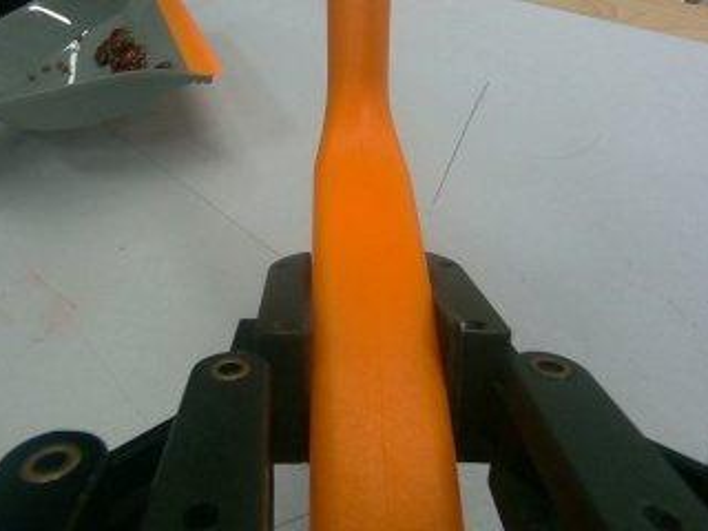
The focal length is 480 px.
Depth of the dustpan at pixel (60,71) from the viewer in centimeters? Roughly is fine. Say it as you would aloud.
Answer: thirty-two centimetres
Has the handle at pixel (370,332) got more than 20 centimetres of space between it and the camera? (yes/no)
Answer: no
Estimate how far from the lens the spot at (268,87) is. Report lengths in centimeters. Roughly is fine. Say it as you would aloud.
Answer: thirty-three centimetres
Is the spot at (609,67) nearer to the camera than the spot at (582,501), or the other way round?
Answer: the spot at (582,501)
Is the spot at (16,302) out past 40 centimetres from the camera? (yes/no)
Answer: no
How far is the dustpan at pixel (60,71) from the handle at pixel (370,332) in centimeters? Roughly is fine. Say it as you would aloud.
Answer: thirty-five centimetres
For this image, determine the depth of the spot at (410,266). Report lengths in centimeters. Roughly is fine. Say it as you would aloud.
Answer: nine centimetres
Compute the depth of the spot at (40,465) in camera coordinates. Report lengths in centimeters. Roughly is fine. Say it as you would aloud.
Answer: five centimetres
